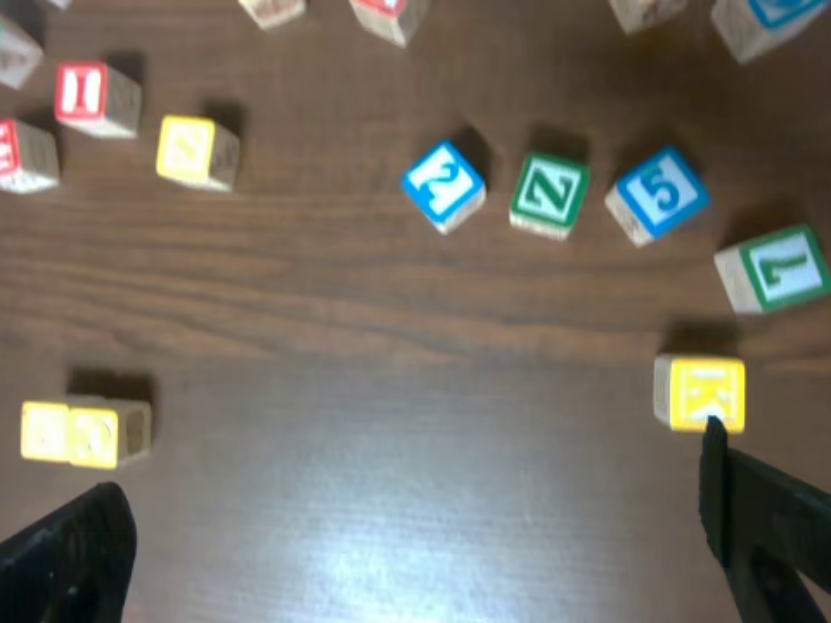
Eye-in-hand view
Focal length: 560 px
In the camera image, which way does the gripper travel when it goes straight from the green-lettered block at pixel 773,269 over to the yellow block at pixel 184,161: left or right?
(1) right
(2) left
=> (2) left
Which image direction, right or left, takes a centred tool away from the yellow block at pixel 184,161?
(1) left
(2) right
=> (2) right
Of two statements, 'the green-lettered block at pixel 773,269 is left of the centre' and 'the green-lettered block at pixel 773,269 is right of the centre', which is true, the first or the second?
(1) the first
(2) the second
=> (2) the second
If the items were numbered upward starting from the bottom of the picture, which of the green-lettered block at pixel 773,269 or the yellow block at pixel 184,161 gets the smaller number?
(1) the green-lettered block
(2) the yellow block
=> (1) the green-lettered block
